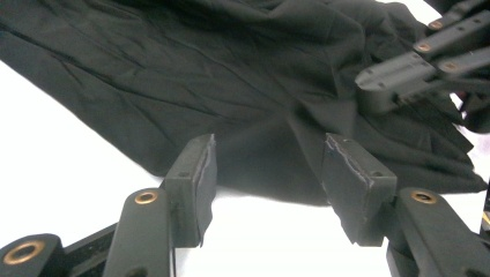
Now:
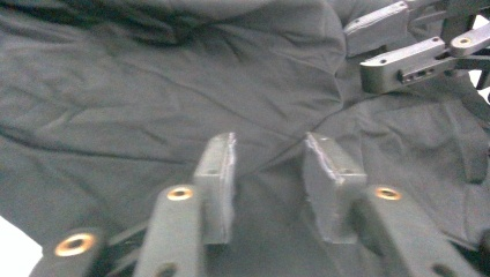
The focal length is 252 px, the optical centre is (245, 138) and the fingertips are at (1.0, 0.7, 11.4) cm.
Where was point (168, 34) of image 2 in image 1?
[205, 22]
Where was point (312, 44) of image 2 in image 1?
[319, 42]
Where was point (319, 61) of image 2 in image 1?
[322, 56]
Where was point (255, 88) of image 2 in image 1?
[268, 70]
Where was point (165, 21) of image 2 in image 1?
[206, 14]
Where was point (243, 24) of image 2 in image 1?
[265, 26]
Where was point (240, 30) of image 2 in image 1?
[262, 29]
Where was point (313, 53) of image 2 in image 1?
[318, 49]
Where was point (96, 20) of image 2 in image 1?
[154, 5]
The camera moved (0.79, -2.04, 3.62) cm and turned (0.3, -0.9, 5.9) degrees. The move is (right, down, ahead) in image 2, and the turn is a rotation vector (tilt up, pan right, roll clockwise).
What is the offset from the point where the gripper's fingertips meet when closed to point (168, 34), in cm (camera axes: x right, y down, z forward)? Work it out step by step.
Match in image 1: (205, 22)
Lens distortion: small
With the camera's turn undone = (205, 22) rotated by (-0.3, 0.9, -5.9) degrees = (198, 28)
Shift in x = 198 - 168 = 30 px
Pixels from centre = 198 - 245 = -47 px
Depth = (focal length × move right - pixels from centre × move ahead) / shift = (252 × 0.79 - (-47) × 3.62) / 30 = (199.08 - (-170.14)) / 30 = 369.22 / 30 = 12.3 cm
Right of the camera = (x - centre x) × depth / focal length = (168 - 245) × 12.3 / 252 = -3.8 cm
Down from the camera = (y - centre y) × depth / focal length = (34 - 138) × 12.3 / 252 = -5.1 cm
From the fingertips = (right, down, depth) - fingertips = (-3.8, -5.1, 12.3) - (1.0, 0.7, 11.4) = (-4.8, -5.8, 0.9) cm
Is that point where the fingertips would close? no
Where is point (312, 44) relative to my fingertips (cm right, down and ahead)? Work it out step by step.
Match in image 1: (319, 42)
Lens distortion: small
With the camera's turn undone = (319, 42) rotated by (-0.3, 0.9, -5.9) degrees = (313, 36)
Shift in y = 36 - 44 = -8 px, too small to triangulate
Estimated depth ≈ 17.0 cm
Right of the camera = (x - centre x) × depth / focal length = (312 - 245) × 17.0 / 252 = 4.5 cm
Down from the camera = (y - centre y) × depth / focal length = (44 - 138) × 17.0 / 252 = -6.3 cm
From the fingertips = (right, down, depth) - fingertips = (4.5, -6.3, 17.0) - (1.0, 0.7, 11.4) = (3.5, -7.0, 5.6) cm
Is that point where the fingertips would close? no
